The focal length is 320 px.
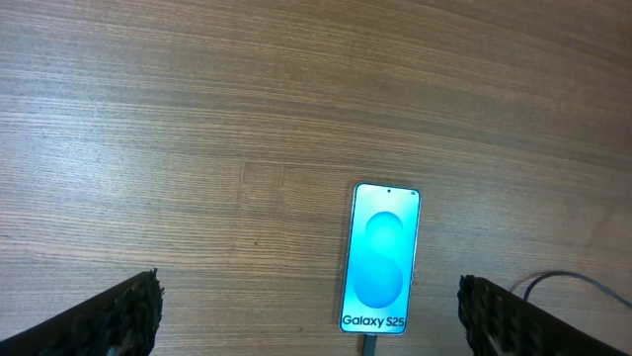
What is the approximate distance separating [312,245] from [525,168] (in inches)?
10.20

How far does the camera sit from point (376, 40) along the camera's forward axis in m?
0.327

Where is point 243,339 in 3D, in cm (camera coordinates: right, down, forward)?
(-6.8, 14.9, 29.5)

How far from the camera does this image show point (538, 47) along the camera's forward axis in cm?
36.8

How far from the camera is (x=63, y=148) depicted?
0.268 m

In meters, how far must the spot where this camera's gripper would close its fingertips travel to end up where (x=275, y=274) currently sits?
0.218

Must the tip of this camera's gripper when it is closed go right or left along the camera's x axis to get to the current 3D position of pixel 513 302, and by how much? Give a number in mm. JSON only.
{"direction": "right", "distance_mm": 48}

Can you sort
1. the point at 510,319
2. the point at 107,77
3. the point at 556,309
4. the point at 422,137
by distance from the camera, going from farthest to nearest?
the point at 556,309 → the point at 422,137 → the point at 107,77 → the point at 510,319

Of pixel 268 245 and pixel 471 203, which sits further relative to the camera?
pixel 471 203

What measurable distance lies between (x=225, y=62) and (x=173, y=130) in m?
0.078

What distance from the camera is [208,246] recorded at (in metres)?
0.290

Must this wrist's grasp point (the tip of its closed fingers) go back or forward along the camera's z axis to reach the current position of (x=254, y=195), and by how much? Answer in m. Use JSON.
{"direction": "forward", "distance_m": 0.204}

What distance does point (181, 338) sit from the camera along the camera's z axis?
0.284 metres

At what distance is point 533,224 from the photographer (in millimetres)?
362

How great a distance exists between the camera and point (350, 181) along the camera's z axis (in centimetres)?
31.9

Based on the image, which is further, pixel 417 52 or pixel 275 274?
pixel 417 52

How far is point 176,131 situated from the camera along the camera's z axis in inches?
11.28

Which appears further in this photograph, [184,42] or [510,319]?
[184,42]

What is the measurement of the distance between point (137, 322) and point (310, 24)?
301 millimetres

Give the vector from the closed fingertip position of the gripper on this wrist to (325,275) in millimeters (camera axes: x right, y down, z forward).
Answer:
(9, 60, 216)

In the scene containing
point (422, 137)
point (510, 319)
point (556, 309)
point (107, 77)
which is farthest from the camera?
point (556, 309)

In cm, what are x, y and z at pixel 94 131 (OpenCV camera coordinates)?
(-19.1, -4.1, 27.3)

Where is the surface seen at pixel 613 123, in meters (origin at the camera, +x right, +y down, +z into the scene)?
(0.365, -0.069, 0.389)

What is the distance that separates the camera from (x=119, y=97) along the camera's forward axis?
278mm

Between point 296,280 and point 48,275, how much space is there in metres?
0.209

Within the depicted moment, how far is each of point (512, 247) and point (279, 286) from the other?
0.854ft

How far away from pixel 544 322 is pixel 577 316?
42.2 centimetres
